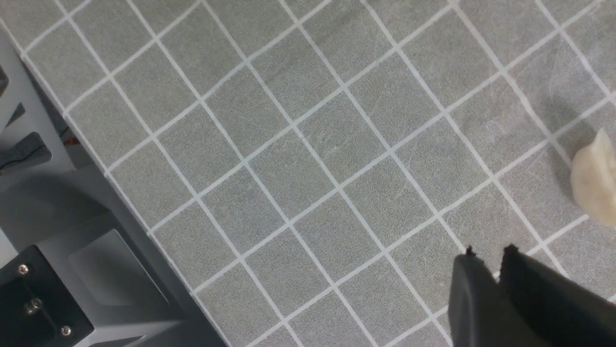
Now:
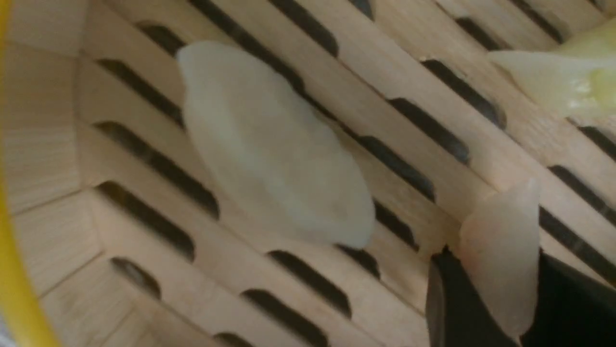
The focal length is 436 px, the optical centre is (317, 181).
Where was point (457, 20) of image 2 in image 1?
out of view
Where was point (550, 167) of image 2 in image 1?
out of view
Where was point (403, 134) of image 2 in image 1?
out of view
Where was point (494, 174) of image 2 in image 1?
out of view
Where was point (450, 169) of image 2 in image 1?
out of view
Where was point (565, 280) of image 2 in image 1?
on the gripper
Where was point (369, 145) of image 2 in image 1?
out of view
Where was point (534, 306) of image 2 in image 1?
on the gripper
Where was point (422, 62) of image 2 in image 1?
out of view
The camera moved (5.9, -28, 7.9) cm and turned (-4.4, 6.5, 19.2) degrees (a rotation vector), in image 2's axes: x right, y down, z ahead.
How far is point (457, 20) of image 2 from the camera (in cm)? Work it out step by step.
In image 1: out of view, so can't triangulate
Depth ≈ 12.6 cm
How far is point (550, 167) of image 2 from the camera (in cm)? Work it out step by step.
In image 1: out of view, so can't triangulate
Depth ≈ 12.9 cm
